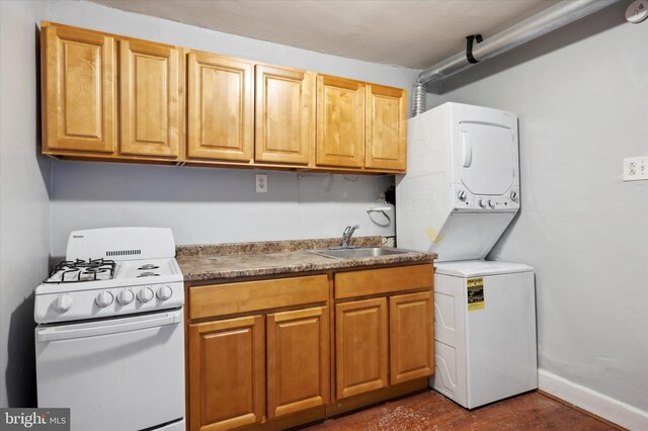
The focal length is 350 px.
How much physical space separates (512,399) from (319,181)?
2.00 metres

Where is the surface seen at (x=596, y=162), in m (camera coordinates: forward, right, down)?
(2.09, 1.64, -0.32)

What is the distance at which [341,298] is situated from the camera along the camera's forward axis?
6.75ft

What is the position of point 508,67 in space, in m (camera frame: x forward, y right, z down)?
(2.62, 1.39, -1.12)

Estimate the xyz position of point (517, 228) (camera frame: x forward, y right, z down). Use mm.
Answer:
(2574, 1438, 94)

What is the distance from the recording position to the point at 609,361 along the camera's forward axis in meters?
2.03

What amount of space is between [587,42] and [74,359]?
10.4 feet

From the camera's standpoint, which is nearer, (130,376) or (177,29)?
(130,376)

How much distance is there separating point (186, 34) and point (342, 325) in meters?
2.14

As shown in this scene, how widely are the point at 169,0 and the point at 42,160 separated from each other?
115 cm

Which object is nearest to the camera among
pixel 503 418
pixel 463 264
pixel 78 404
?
pixel 78 404

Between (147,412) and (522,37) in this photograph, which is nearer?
(147,412)

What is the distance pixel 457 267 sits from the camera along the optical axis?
2.35 metres

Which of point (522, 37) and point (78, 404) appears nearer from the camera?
point (78, 404)

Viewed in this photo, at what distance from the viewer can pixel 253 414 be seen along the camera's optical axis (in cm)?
181

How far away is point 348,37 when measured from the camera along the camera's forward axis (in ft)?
8.33

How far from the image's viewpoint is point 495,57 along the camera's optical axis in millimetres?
2725

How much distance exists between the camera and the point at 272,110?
2205mm

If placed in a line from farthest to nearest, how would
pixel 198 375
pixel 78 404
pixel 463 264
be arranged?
1. pixel 463 264
2. pixel 198 375
3. pixel 78 404

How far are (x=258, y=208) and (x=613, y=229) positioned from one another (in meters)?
2.22

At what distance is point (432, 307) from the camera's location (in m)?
2.37

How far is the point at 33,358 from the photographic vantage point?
1709 mm

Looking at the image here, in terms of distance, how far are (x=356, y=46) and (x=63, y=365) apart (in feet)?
8.66
